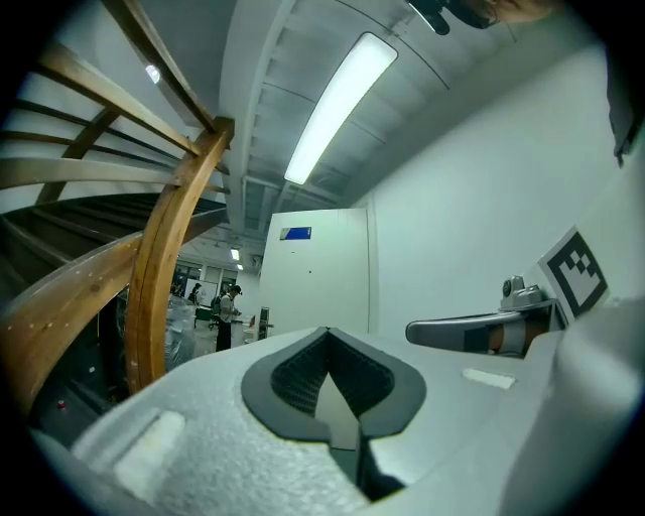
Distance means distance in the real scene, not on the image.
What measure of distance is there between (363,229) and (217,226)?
8.158ft

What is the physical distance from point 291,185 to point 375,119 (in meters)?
0.942

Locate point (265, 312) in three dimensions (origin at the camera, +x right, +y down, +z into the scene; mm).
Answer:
(-450, 434, 1064)

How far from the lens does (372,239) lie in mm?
1062

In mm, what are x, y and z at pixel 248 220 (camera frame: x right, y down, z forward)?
(-1383, -636, 2533)

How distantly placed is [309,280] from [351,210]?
0.649m

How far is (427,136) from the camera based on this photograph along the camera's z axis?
72.3 centimetres

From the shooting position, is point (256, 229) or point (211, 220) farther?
point (256, 229)

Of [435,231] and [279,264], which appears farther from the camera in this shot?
[279,264]

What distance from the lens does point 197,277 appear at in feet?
13.251

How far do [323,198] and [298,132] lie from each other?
69.6 cm

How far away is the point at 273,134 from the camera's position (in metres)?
1.069

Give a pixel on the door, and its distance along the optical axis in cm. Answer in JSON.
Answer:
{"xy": [316, 271], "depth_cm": 109.6}

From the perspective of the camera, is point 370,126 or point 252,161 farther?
point 252,161

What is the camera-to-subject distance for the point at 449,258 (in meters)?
0.580

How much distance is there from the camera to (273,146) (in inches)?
46.73

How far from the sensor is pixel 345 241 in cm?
112.7

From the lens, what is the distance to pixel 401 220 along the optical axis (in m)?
0.865
